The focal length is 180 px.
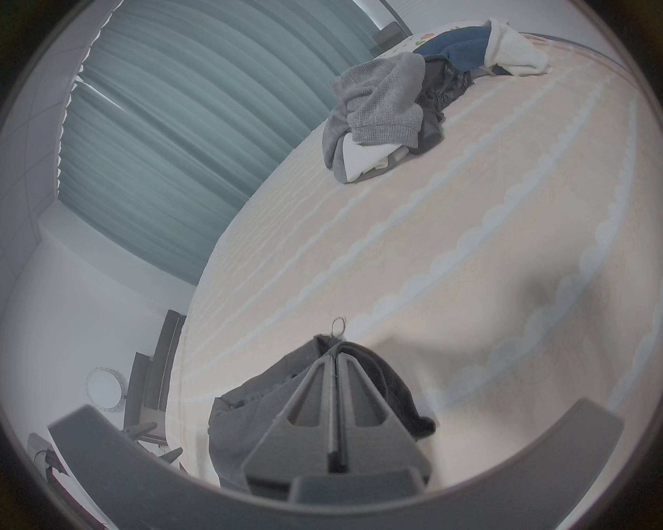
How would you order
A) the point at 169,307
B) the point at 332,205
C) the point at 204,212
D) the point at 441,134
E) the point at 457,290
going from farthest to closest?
the point at 169,307 > the point at 204,212 > the point at 332,205 > the point at 441,134 > the point at 457,290

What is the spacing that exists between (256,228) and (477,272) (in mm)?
572

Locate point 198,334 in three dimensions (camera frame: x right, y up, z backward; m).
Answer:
(-0.458, -0.238, -0.507)

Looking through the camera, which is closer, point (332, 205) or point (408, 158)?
point (408, 158)

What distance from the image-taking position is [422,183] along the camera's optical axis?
0.563ft

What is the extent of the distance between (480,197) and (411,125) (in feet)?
0.380

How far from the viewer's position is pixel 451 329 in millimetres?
101

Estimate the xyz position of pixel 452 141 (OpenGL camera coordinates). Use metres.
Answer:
(0.149, 0.152, -0.165)

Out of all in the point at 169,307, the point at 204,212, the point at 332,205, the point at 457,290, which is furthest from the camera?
the point at 169,307

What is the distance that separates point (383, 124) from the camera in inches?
6.65

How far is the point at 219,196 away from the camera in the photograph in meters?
1.406

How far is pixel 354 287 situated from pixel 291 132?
4.762ft

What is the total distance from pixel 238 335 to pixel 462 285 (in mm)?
344

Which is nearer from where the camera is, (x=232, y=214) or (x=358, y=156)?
(x=358, y=156)

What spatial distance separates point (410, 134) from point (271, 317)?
298 mm

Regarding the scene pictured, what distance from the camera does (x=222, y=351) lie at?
319 mm

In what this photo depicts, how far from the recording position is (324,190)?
1.063 ft

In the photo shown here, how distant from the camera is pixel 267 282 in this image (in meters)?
0.306

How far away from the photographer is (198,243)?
1.723m

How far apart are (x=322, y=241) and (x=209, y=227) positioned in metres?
1.887

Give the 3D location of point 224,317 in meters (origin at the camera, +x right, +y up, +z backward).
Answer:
(-0.263, -0.127, -0.390)

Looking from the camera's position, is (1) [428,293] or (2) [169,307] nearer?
(1) [428,293]
